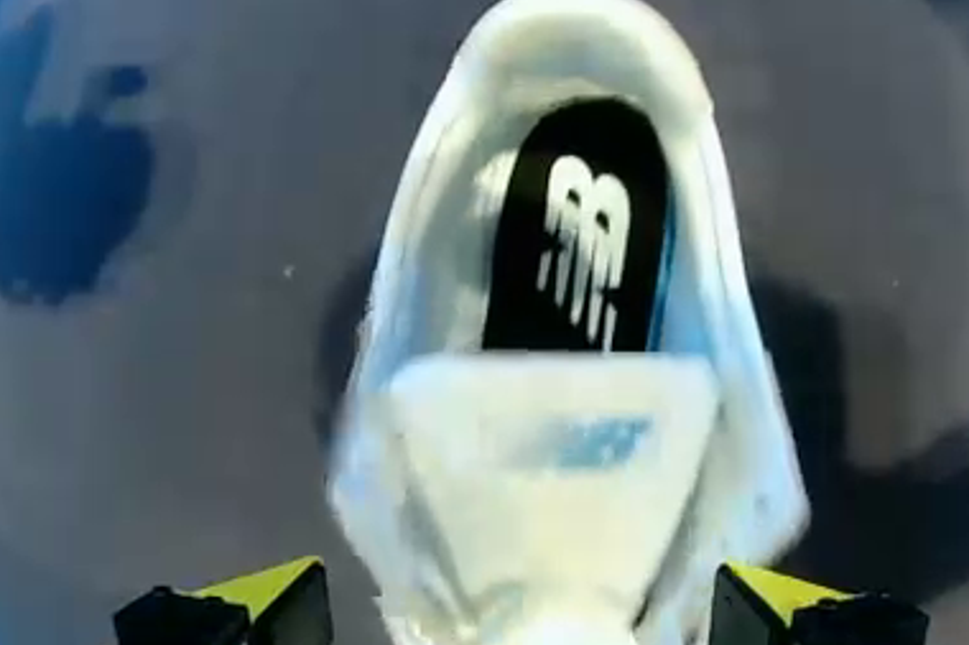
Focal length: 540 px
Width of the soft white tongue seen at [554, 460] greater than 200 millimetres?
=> No
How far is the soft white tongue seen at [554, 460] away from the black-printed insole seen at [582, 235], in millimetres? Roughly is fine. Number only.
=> 79
